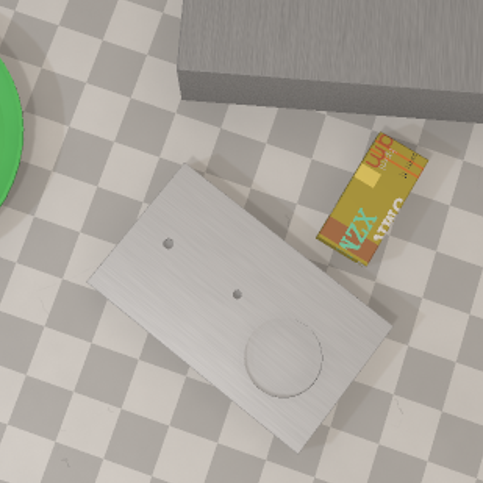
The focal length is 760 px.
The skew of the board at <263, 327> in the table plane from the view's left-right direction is 38°.
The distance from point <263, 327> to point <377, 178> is 106 mm.
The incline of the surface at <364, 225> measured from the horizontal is 0°.
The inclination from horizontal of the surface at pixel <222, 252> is 0°.
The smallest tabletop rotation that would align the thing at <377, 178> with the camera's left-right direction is 58°.
